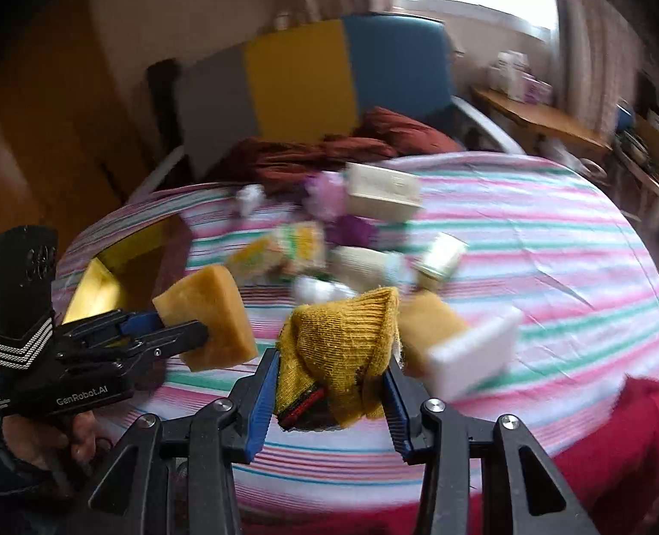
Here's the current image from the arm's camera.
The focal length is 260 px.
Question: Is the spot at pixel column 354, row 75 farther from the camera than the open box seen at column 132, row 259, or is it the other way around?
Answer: spot at pixel column 354, row 75

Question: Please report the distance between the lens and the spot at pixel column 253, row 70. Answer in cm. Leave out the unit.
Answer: 76.4

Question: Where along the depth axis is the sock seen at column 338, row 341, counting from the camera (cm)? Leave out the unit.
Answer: 10.3

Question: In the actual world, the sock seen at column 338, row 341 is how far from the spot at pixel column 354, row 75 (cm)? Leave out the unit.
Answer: 97.5

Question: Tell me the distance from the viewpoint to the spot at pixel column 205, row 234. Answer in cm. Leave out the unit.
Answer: 42.2

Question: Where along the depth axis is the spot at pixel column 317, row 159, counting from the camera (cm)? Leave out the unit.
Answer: 46.3

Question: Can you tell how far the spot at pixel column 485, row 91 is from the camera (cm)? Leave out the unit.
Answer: 83.0

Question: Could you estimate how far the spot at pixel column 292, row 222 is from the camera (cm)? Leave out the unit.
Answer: 39.7

